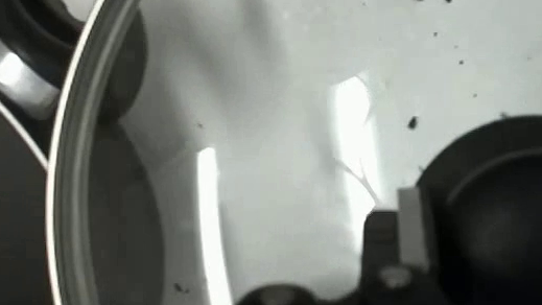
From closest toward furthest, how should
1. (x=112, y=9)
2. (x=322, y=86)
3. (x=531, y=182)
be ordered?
(x=531, y=182) < (x=112, y=9) < (x=322, y=86)

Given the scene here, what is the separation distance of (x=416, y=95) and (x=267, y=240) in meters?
0.108

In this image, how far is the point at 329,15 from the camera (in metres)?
0.371

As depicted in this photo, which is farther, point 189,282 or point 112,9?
point 189,282

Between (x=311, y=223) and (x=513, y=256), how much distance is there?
0.815ft

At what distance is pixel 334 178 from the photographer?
15.18 inches

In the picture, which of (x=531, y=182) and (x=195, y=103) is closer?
(x=531, y=182)

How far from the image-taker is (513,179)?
152 millimetres

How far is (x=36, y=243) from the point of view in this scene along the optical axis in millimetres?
441

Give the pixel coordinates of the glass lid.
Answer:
(540, 55)

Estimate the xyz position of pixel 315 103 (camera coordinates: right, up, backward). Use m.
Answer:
(0.023, 0.024, -0.382)

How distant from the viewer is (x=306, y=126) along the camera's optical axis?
0.385 meters

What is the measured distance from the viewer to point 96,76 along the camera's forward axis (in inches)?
9.08

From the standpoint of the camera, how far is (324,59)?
0.376 metres

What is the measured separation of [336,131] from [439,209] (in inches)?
8.80

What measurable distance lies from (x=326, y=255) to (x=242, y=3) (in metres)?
0.133

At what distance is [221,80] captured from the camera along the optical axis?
15.42 inches

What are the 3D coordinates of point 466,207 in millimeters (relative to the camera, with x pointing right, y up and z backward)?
(40, -11, -154)
